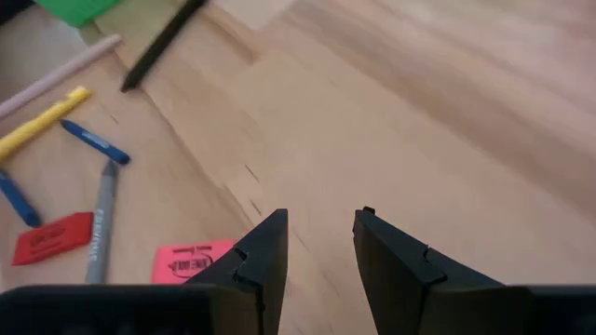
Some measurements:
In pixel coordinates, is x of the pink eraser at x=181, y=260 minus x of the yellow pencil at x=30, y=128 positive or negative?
positive
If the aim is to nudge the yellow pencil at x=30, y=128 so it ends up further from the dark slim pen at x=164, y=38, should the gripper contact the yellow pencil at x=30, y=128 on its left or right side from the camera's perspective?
right
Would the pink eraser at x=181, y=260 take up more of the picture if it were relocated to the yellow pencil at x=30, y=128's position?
no
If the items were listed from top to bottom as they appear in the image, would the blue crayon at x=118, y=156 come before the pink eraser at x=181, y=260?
yes
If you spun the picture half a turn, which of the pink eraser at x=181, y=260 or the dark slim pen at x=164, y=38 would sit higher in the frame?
the pink eraser
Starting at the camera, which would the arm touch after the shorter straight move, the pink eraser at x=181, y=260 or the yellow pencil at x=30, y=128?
the pink eraser
